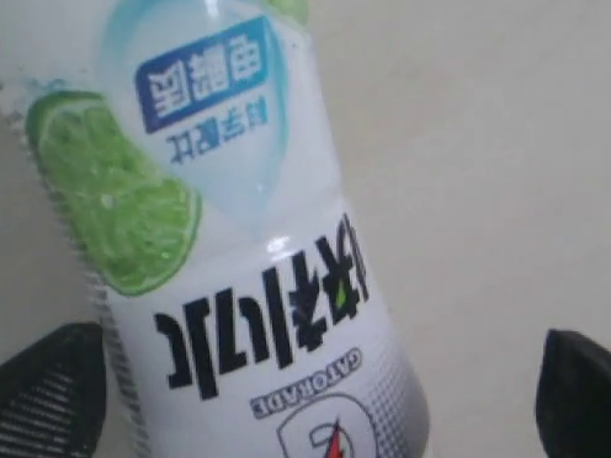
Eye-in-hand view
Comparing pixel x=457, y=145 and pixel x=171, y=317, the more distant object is pixel x=457, y=145.
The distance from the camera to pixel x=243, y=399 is 11 centimeters.
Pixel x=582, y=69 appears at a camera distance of 16 centimeters.
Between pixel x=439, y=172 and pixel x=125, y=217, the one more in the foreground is pixel x=125, y=217.
